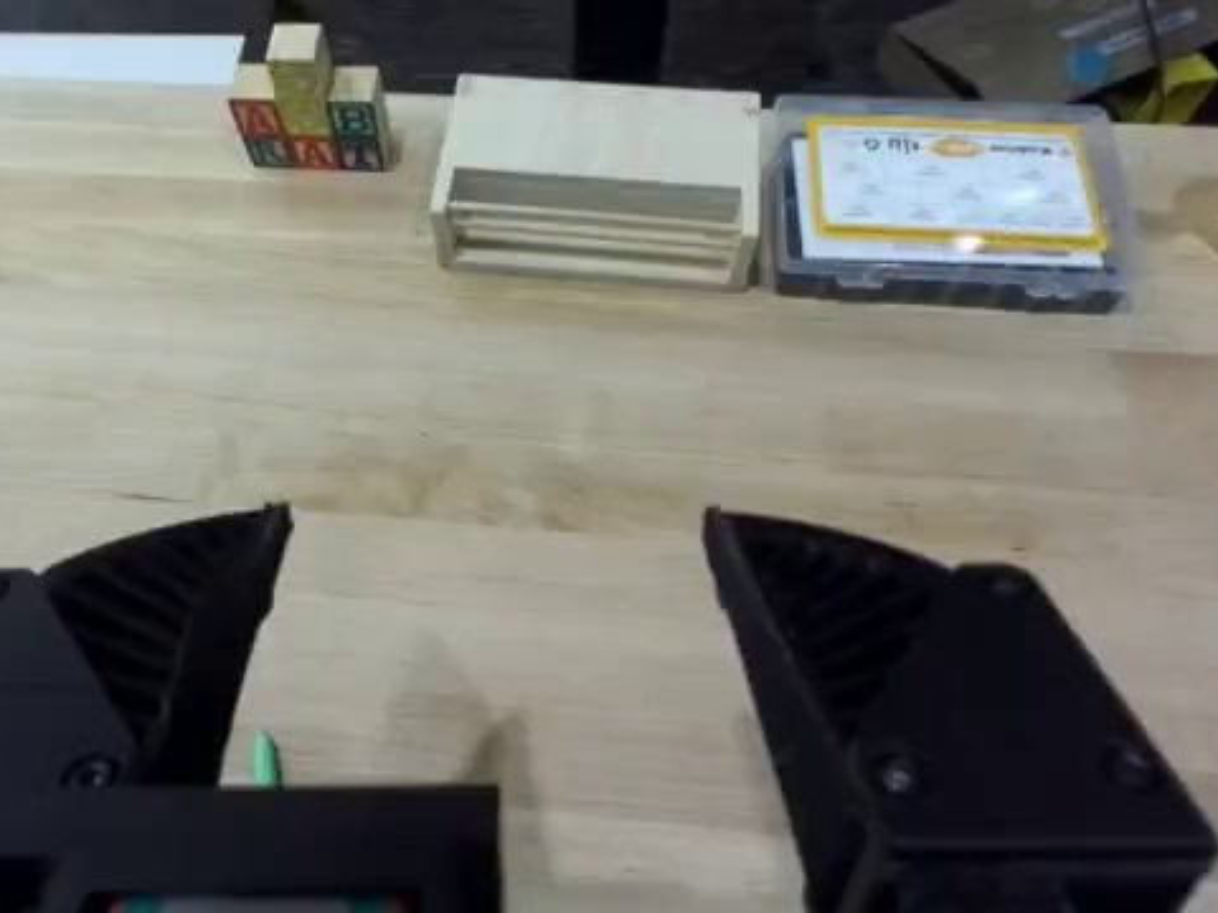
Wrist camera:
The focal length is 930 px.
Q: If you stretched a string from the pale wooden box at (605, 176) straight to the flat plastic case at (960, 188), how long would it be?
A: 20.6cm.
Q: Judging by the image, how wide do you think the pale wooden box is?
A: 12.0cm.
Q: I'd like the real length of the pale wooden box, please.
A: 18.3cm.
